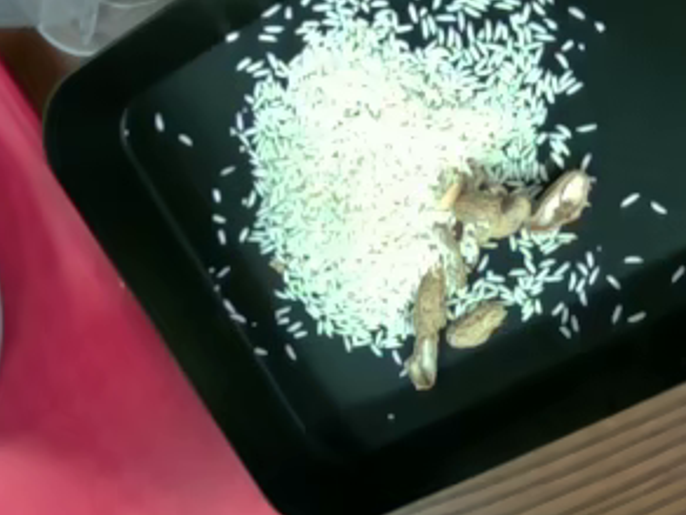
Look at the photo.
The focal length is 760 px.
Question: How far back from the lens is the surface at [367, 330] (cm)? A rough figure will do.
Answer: 30

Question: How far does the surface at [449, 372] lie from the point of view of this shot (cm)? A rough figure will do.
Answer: 30

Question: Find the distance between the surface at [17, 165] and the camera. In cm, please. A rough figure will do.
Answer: 31

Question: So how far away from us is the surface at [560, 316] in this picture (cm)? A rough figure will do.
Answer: 29

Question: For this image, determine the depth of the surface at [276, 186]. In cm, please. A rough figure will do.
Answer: 29

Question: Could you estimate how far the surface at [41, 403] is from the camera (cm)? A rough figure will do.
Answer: 33

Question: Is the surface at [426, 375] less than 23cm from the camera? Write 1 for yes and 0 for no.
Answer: 0

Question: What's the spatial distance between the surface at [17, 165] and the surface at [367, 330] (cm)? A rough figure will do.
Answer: 15

